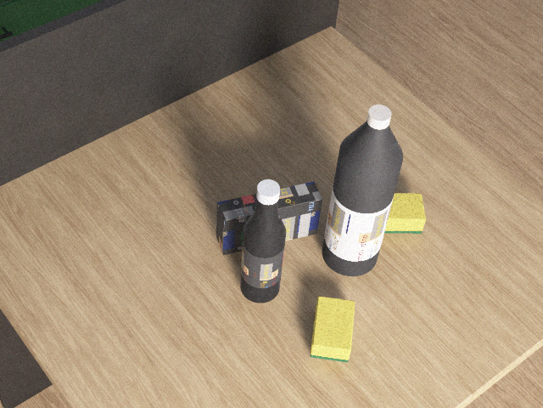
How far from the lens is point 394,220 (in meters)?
1.408

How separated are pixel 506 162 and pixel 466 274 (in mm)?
1155

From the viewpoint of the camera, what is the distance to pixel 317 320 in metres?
1.284

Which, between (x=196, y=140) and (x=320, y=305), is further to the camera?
(x=196, y=140)

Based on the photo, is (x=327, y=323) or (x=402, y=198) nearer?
(x=327, y=323)

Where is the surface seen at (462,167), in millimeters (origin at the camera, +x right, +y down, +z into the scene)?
(329, -62, 1534)

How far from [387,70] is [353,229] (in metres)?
1.475

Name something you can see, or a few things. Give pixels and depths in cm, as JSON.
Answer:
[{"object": "bottle", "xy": [362, 195], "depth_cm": 122.7}]

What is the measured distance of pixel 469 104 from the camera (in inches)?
102.64

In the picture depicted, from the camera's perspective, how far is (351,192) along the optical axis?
1.232m

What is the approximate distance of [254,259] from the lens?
4.119ft

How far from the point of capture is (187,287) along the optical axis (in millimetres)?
1346

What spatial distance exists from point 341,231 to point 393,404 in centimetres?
25.5

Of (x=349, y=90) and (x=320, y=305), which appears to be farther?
(x=349, y=90)

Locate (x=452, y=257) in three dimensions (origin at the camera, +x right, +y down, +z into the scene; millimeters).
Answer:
(286, 84, 1412)

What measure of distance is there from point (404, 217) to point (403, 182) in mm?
112

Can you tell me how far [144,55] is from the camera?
4.807 ft

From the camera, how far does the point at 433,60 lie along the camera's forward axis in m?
2.720
